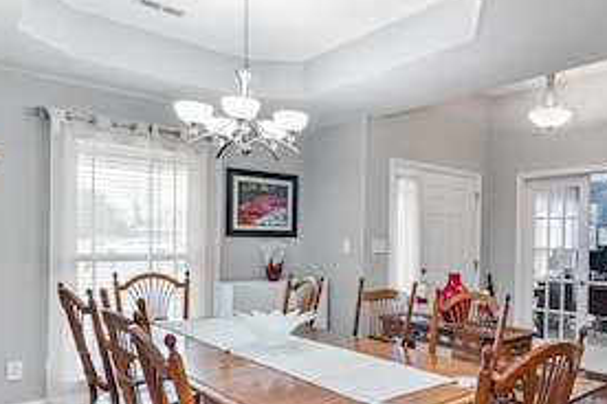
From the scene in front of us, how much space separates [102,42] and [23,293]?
5.89ft

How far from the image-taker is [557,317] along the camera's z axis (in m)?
5.32

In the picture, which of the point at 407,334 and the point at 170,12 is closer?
the point at 407,334

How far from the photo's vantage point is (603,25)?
2.50 m

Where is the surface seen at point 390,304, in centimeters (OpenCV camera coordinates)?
(88, 99, 508)

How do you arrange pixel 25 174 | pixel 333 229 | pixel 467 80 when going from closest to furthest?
pixel 467 80, pixel 25 174, pixel 333 229

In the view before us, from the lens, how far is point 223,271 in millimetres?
5026

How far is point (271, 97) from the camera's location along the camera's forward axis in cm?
468

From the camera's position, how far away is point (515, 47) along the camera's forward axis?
117 inches

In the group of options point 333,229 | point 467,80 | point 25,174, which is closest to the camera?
point 467,80

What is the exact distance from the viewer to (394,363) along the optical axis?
232cm

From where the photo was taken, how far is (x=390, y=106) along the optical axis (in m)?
4.57

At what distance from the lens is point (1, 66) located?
4.30 m

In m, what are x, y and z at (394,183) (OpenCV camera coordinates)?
(0.93, -0.17, 5.16)

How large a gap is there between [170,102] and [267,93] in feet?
2.54

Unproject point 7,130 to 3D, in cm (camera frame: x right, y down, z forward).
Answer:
(-186, -45, 430)

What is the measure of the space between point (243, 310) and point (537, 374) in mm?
3590

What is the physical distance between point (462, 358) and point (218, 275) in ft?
8.90

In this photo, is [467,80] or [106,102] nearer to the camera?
[467,80]

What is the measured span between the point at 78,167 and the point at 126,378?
260cm

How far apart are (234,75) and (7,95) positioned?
146 cm

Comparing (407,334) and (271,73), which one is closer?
(407,334)

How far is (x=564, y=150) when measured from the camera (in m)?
5.25
